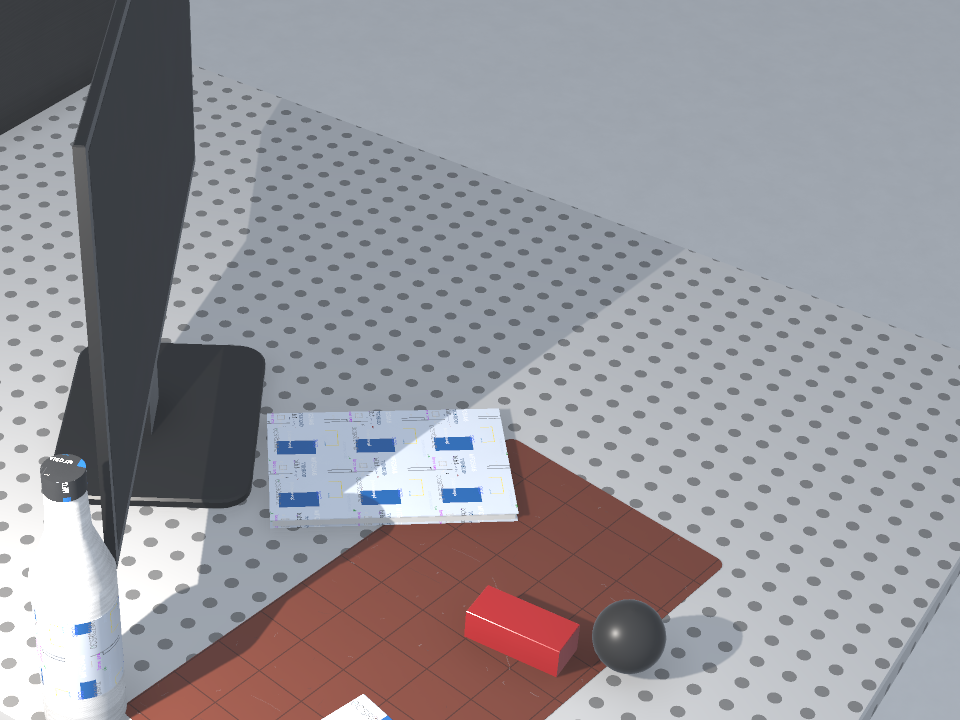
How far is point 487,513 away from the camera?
1.58 m

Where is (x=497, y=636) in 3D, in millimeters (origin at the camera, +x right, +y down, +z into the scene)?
(14, 213, 1457)

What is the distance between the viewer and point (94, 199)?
1204 millimetres

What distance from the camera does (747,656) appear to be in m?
1.48

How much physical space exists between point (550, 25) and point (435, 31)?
27.3 centimetres

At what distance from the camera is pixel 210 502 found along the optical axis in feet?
5.16

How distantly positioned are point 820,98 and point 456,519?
9.180 ft

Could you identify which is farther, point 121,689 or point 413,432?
point 413,432

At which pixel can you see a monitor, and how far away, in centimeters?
(133, 288), 140.7 centimeters

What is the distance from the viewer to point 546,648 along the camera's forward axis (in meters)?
1.44

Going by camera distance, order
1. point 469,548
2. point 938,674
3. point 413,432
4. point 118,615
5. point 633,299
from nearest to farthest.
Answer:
point 118,615 < point 469,548 < point 413,432 < point 633,299 < point 938,674

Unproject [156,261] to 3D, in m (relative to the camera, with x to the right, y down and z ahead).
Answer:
(-0.265, -0.081, 1.544)

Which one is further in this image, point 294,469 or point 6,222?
point 6,222

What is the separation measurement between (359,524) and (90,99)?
0.50 metres

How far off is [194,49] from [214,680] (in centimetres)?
294.4

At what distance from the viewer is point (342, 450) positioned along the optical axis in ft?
5.36

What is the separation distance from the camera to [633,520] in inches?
62.92

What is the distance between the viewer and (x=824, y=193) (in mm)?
3852

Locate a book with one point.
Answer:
(388, 468)
